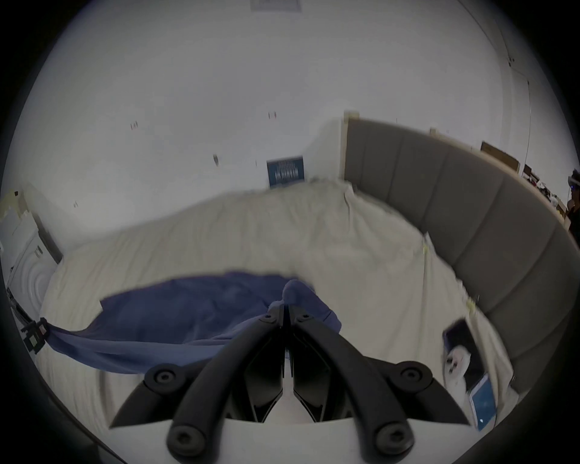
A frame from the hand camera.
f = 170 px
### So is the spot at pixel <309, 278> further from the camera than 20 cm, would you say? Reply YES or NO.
YES

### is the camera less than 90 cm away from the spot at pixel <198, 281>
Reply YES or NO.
YES

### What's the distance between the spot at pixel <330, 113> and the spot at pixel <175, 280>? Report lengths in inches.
Around 34.6 in

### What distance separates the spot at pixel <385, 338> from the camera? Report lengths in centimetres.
Around 23.5 cm

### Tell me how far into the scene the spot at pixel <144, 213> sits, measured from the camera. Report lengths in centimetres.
Around 67.1 cm

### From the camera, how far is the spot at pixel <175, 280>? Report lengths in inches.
Around 14.4 in

